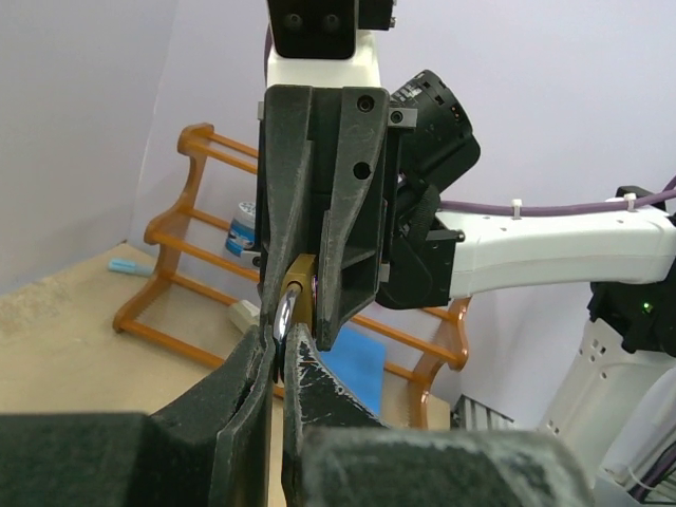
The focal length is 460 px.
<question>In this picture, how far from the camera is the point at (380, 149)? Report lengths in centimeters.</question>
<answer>The point at (380, 149) sits about 20.5 cm away.</answer>
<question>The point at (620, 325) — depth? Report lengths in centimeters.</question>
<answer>Its depth is about 42.5 cm.</answer>
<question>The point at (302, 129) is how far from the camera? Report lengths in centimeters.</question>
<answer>I'd estimate 20.5 cm.</answer>
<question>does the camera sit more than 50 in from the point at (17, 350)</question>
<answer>Nope.</answer>
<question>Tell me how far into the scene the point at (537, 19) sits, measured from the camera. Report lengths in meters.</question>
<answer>The depth is 0.683 m.</answer>
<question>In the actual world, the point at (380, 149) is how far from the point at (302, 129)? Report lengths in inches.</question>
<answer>1.4 in or so.</answer>
